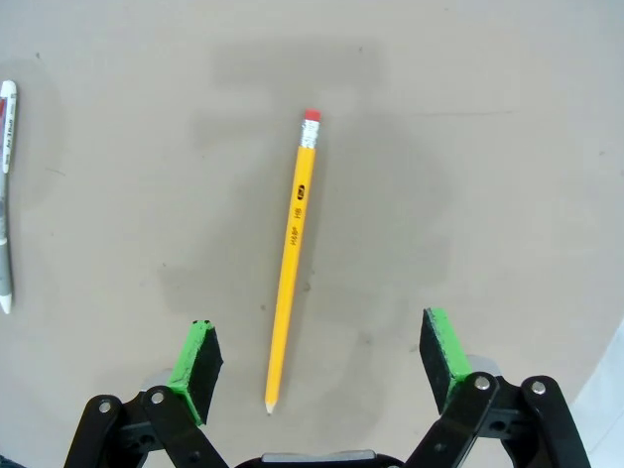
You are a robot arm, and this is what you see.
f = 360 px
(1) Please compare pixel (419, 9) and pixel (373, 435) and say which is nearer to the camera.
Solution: pixel (419, 9)
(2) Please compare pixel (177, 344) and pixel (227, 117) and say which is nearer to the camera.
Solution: pixel (227, 117)
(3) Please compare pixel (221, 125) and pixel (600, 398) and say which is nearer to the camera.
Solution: pixel (221, 125)
